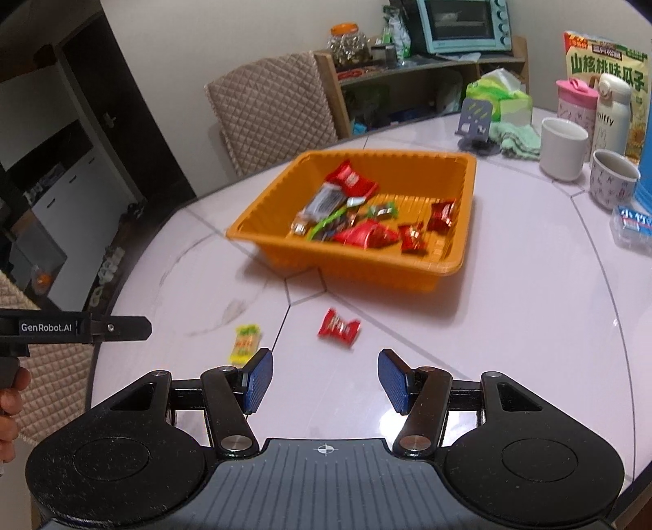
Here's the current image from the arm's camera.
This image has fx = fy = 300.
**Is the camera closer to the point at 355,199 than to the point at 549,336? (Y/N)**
N.

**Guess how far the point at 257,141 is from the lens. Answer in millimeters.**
1085

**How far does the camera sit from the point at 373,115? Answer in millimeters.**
1255

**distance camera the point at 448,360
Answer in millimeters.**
256

